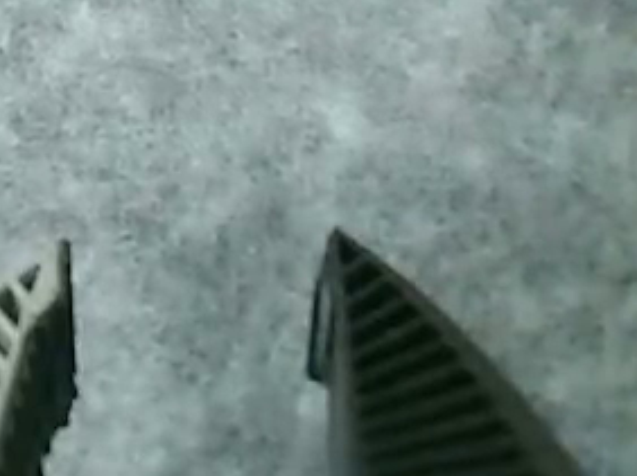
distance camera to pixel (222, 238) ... 132 millimeters
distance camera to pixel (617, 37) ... 136 millimeters
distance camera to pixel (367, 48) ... 135 millimeters
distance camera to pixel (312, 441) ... 129 millimeters
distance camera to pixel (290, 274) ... 132 millimeters
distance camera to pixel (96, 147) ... 133 millimeters
